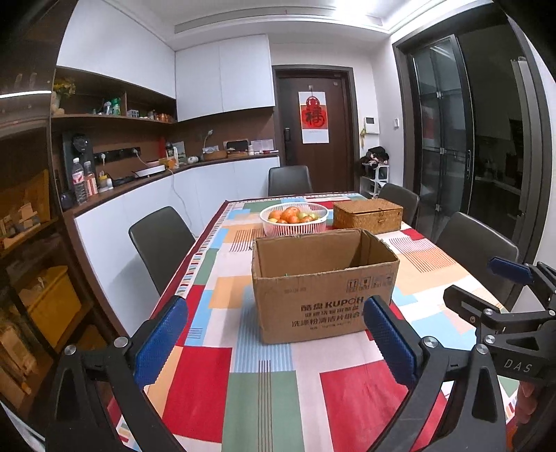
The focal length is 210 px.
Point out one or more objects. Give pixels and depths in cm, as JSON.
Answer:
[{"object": "worktop", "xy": [264, 376], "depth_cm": 29.1}, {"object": "closed woven wicker box", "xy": [367, 215], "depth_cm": 68.7}]

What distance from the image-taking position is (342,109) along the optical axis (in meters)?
2.21

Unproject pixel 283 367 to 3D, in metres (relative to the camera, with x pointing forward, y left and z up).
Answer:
(0.303, -0.013, -0.215)

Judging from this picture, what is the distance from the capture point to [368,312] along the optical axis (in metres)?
0.11

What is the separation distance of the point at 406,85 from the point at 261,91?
143.3 cm

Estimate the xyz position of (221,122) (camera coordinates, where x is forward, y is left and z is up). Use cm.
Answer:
(207.9, 60.0, 126.0)

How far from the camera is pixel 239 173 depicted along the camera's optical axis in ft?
6.75

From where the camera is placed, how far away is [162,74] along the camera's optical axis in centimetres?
133.0

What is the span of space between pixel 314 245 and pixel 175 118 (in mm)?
2308

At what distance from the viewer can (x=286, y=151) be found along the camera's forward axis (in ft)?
7.94

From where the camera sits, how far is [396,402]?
205mm

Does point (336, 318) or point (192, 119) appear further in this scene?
point (192, 119)

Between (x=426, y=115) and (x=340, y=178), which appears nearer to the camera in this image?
(x=426, y=115)

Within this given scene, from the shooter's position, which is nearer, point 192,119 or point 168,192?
point 168,192

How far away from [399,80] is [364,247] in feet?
6.88

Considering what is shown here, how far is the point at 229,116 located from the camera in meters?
2.05

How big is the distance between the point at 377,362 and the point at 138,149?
7.218 ft

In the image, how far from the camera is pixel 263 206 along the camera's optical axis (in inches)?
46.32
